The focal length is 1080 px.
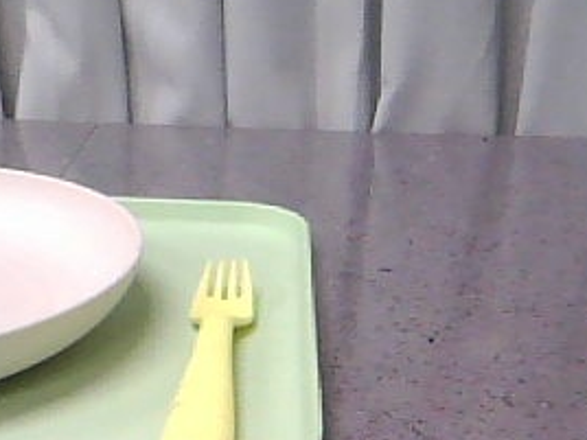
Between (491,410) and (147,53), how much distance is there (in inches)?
18.25

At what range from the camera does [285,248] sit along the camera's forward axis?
1.665ft

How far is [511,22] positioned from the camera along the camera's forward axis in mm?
741

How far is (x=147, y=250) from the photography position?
0.50 m

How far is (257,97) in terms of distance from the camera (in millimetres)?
746

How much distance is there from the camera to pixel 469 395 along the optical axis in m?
0.38

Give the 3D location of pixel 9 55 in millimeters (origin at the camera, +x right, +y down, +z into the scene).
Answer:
(-203, -117, 773)

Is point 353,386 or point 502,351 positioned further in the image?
point 502,351

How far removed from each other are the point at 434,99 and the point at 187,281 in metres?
0.33

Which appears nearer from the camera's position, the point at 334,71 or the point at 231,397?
the point at 231,397

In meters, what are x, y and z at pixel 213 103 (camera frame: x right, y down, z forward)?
(-0.056, -0.081, 0.757)

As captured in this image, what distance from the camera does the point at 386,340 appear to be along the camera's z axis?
41.8 cm

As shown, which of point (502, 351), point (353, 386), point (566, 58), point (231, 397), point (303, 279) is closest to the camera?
point (231, 397)

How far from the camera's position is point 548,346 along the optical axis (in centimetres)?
41.8

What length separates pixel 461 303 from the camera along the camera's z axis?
1.503 feet

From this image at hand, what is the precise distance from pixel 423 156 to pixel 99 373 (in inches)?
14.29

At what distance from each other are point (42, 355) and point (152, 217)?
19.3 cm

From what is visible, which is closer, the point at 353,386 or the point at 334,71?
the point at 353,386

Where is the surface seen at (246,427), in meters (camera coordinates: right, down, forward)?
(-0.015, 0.067, 0.341)

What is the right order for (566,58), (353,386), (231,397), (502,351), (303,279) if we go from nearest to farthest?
(231,397), (353,386), (502,351), (303,279), (566,58)

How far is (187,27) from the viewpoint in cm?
74.0

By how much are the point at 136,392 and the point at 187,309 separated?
75 mm

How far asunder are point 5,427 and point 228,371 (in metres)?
0.08
